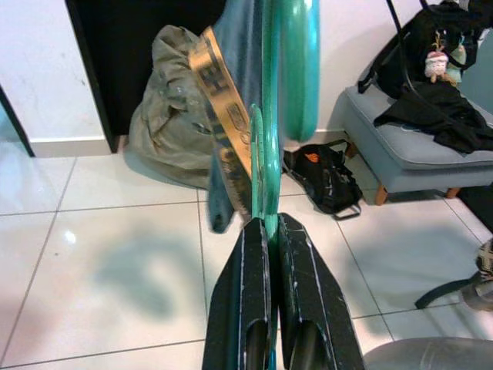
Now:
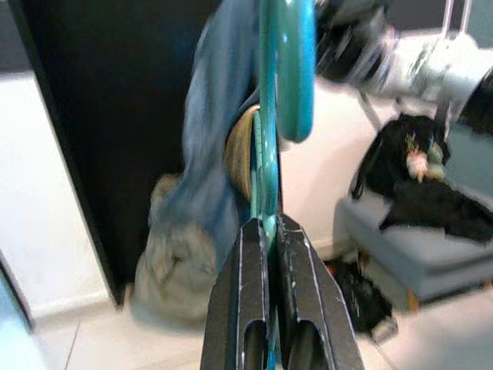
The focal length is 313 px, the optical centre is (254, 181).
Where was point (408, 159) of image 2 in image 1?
[428, 58]
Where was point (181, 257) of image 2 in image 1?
[177, 110]
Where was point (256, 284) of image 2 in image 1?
on the gripper
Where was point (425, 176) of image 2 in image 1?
[440, 77]
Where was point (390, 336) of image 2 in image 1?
[352, 216]
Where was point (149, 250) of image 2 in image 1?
[146, 101]
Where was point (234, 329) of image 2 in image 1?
on the gripper
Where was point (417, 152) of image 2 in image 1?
[441, 50]
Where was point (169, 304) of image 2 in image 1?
[160, 154]
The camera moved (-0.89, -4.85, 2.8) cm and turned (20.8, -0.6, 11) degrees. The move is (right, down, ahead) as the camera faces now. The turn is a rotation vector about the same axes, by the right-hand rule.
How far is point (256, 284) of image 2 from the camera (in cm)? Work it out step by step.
In image 1: it moves with the camera, so can't triangulate
Depth ≈ 7.2 cm
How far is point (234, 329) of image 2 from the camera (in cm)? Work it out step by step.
In image 1: it moves with the camera, so can't triangulate
Depth ≈ 6.4 cm
